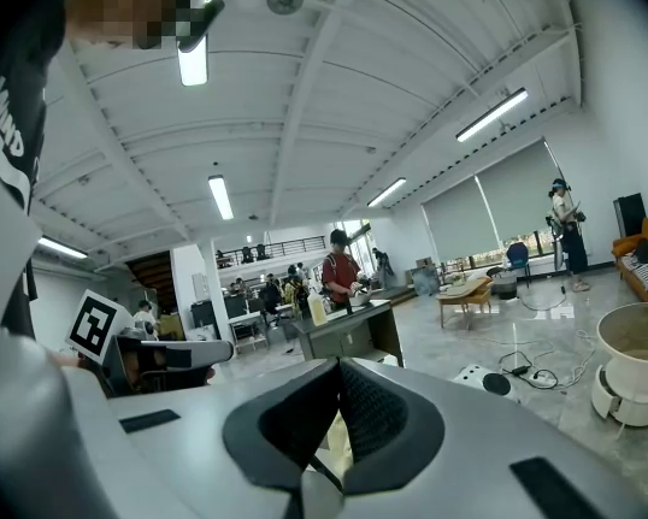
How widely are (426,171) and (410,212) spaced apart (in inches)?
49.80

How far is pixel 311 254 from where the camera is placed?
450.5 cm

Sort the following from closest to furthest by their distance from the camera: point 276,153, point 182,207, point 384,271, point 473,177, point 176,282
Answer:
point 276,153 < point 182,207 < point 473,177 < point 176,282 < point 384,271

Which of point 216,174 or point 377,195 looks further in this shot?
point 377,195

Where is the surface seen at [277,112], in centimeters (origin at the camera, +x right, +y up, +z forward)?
(-51.7, 155.6, 165.2)

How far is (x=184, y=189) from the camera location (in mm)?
2367

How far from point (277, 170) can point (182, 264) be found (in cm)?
352.0

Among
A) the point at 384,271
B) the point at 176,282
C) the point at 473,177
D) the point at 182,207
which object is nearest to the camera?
the point at 182,207

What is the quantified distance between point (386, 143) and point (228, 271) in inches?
171.28

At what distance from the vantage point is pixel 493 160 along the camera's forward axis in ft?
8.19

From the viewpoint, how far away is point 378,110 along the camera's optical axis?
183.2 centimetres

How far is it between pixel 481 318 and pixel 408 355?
1.19 metres

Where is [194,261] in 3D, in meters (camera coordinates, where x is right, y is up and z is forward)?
(-3.859, -0.023, 4.907)

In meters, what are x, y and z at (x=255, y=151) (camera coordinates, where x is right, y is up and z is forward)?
(-0.887, 1.390, 2.129)

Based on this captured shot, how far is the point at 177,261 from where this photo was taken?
3.72 m

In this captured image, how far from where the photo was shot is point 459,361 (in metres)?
1.23

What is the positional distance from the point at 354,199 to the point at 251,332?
3838 millimetres

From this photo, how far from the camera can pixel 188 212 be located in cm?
295.8

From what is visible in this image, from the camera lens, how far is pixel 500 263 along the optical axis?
2.85m

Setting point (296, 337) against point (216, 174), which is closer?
point (216, 174)

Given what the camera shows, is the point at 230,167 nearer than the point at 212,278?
Yes

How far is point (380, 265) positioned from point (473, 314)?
2.90 meters

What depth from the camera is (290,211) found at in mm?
4184
